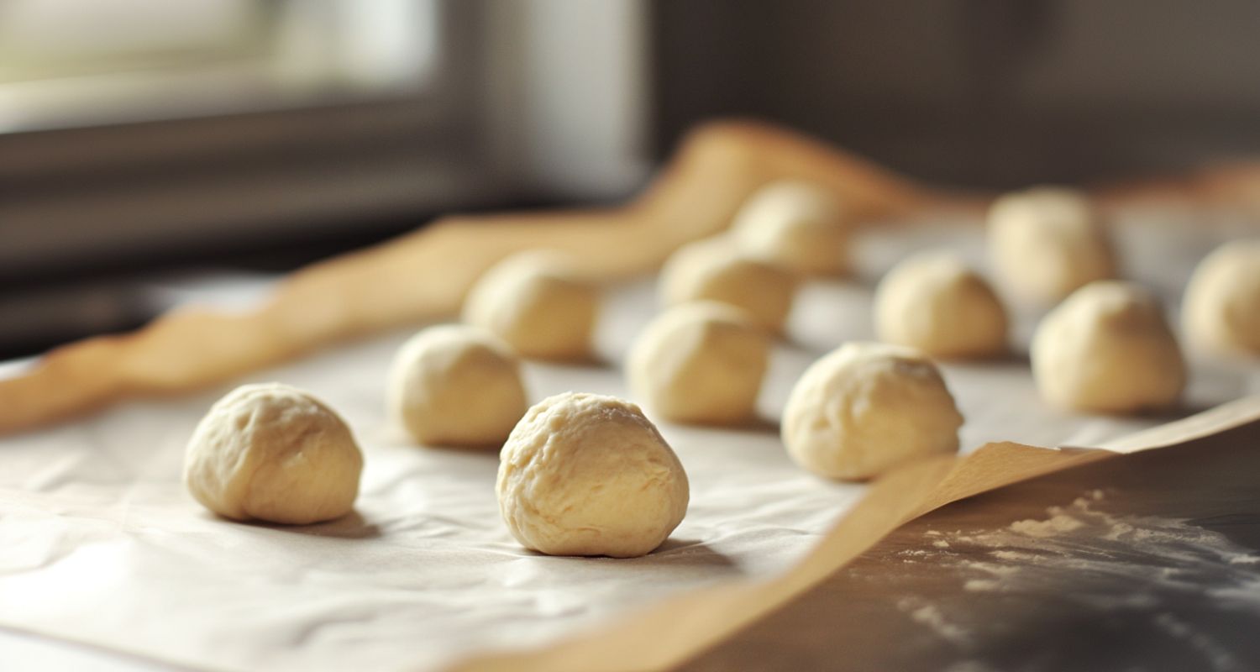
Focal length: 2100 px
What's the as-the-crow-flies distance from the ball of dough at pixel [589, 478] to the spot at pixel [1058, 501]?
~120 millimetres

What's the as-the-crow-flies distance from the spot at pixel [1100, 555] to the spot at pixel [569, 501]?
~124 millimetres

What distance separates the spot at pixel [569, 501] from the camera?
~481 millimetres

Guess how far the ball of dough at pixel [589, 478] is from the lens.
~487 millimetres

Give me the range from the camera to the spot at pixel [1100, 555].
~488 millimetres

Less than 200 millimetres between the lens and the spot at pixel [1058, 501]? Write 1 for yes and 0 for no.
0

